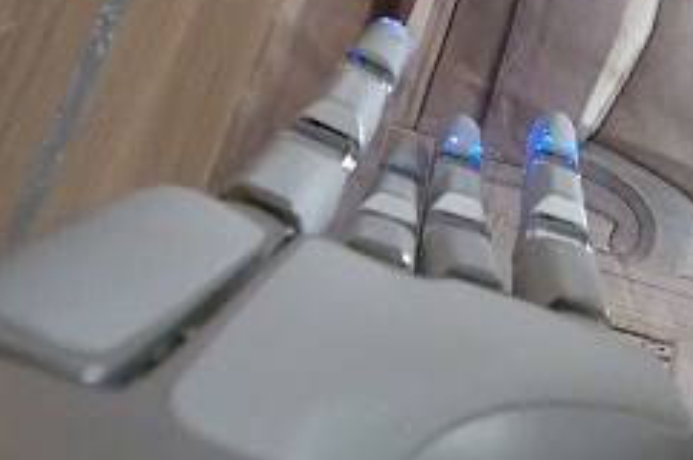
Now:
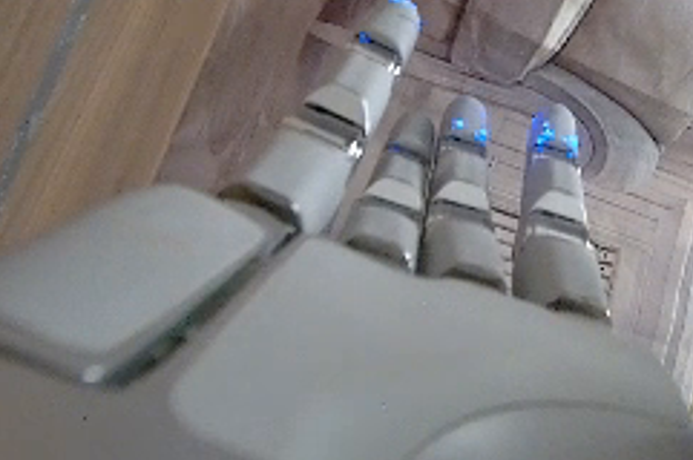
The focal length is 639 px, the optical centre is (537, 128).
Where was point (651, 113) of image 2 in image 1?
out of view
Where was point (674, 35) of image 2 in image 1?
out of view
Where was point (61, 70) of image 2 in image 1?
[34, 221]
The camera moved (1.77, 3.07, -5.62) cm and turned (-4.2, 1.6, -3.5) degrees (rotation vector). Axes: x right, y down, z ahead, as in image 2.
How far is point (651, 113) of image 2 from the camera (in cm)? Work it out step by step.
Match in image 1: out of view, so can't triangulate
Depth ≈ 65.6 cm
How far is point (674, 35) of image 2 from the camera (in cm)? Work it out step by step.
Match in image 1: out of view, so can't triangulate
Depth ≈ 62.9 cm
